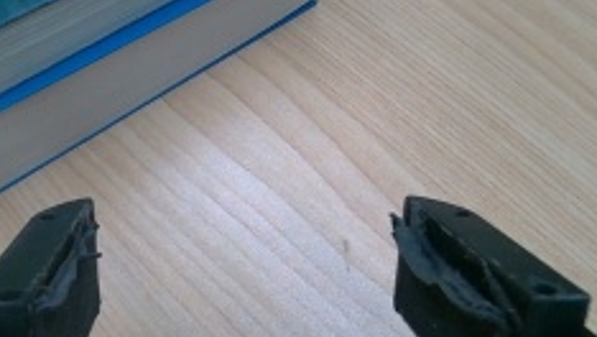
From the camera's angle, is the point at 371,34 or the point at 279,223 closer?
the point at 279,223

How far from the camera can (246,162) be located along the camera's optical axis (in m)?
0.17

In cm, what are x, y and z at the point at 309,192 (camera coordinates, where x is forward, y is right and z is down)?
(17.1, 0.3, 0.7)

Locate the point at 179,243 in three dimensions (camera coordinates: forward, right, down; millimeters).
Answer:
(151, -33, 21)

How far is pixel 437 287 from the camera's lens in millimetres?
86

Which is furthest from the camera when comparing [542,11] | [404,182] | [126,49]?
[542,11]

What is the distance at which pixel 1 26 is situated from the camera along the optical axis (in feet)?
0.36

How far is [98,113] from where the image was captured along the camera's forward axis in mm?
156

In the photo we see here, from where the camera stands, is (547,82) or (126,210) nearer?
(126,210)

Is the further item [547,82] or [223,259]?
[547,82]

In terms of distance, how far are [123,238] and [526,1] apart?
0.627ft

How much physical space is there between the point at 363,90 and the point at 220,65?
50 millimetres

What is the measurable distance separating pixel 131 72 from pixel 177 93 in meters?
0.03

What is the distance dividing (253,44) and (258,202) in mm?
63

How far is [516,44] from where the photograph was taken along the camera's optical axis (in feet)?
0.76

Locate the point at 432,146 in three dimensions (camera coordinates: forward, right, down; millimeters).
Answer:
(193, 43, -7)

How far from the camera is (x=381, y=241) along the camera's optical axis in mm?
169

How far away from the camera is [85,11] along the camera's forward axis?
126 mm

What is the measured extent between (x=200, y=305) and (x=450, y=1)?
0.16 metres

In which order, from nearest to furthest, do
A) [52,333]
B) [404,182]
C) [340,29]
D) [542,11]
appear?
[52,333]
[404,182]
[340,29]
[542,11]

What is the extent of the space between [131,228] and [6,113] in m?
0.04

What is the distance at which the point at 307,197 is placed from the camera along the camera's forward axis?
0.557 ft

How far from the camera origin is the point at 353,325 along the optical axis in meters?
0.15
